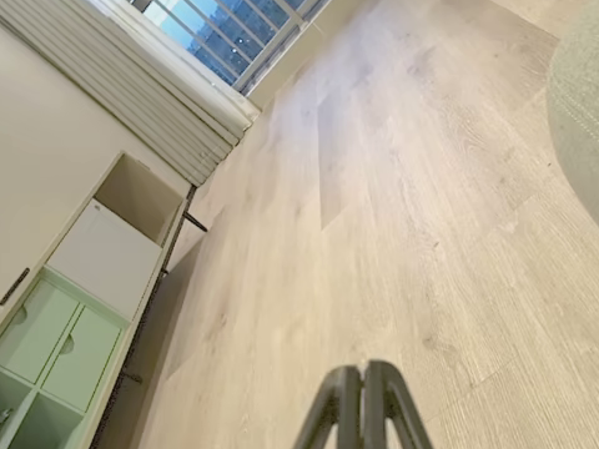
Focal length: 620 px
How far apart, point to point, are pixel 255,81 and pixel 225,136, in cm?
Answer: 39cm
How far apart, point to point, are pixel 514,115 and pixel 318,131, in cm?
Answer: 125cm
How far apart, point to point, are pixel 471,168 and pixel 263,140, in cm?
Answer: 206cm
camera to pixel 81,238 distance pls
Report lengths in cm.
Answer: 214cm
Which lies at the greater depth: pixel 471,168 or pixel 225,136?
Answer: Pixel 225,136
